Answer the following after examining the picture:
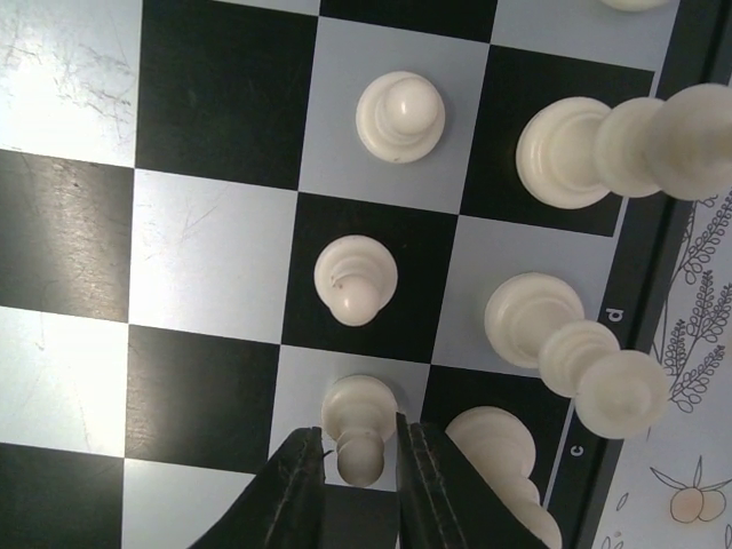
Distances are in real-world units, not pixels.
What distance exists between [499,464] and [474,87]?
71mm

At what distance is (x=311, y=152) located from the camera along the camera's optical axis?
0.307 feet

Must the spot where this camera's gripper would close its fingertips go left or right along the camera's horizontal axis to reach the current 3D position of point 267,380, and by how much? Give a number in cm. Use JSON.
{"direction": "left", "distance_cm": 2.2}

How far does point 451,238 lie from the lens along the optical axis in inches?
3.84

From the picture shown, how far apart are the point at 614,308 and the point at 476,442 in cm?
4.0

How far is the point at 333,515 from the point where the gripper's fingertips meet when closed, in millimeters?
27

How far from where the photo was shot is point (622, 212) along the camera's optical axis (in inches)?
3.82

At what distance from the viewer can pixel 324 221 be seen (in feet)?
0.316

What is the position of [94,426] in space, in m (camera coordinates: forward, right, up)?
(0.105, -0.059, -0.033)

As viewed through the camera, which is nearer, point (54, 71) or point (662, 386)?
point (662, 386)

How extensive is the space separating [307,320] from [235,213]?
0.085 feet

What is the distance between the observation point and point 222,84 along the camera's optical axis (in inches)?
3.57

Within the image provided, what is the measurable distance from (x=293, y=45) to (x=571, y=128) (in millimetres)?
51

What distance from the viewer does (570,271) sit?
10.0cm

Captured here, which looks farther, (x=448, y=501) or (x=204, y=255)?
(x=204, y=255)

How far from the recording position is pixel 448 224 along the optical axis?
0.097 metres

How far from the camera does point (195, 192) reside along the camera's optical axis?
0.095 metres

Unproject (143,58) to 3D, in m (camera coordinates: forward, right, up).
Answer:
(0.089, -0.041, 0.040)

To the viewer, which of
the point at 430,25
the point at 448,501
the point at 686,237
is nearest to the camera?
the point at 448,501

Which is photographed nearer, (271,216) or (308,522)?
(308,522)

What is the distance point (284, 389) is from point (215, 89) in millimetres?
61

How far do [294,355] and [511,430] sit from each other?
47 millimetres

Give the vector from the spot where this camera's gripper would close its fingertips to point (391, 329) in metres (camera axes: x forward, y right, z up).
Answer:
(0.007, 0.004, 0.023)

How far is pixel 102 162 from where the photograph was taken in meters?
0.093

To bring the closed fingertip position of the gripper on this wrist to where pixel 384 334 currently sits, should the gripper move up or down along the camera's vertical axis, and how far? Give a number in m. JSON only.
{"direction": "up", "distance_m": 0.022}

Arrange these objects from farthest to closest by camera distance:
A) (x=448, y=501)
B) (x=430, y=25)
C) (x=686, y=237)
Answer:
(x=686, y=237) > (x=430, y=25) > (x=448, y=501)

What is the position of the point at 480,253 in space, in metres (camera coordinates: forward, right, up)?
(0.098, 0.023, 0.004)
